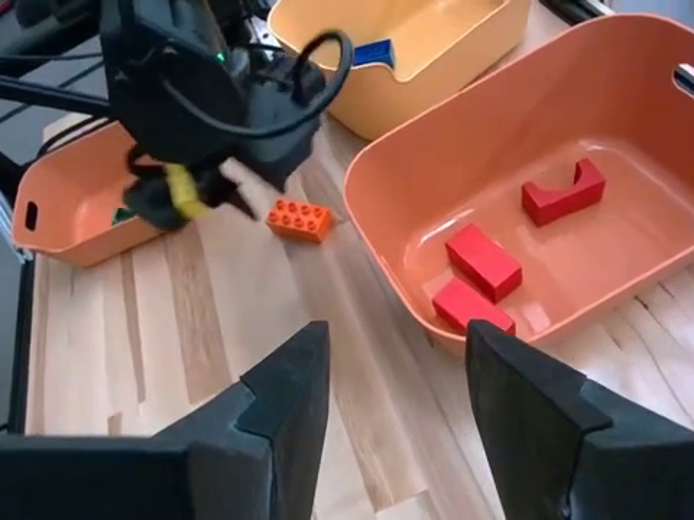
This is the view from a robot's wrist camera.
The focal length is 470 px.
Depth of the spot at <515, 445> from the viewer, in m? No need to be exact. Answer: 0.08m
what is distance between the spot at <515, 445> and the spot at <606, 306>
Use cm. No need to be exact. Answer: 29cm
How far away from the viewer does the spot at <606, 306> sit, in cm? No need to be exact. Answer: 33cm
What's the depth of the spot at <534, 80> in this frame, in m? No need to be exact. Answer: 0.38m
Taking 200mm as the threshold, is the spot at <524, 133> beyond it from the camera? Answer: yes
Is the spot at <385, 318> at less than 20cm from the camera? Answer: no
